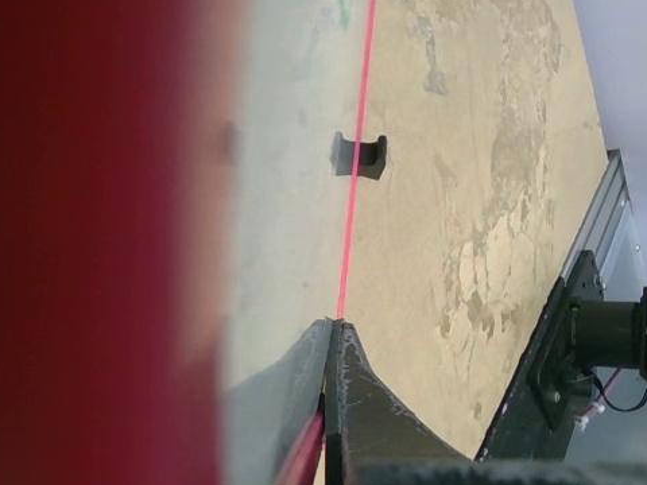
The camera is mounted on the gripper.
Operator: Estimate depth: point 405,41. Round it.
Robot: 0.37 metres
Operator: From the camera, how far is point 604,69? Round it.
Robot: 0.68 metres
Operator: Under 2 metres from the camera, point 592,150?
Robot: yes
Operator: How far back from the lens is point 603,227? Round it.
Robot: 0.68 metres
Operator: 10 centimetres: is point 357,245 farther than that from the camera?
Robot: yes
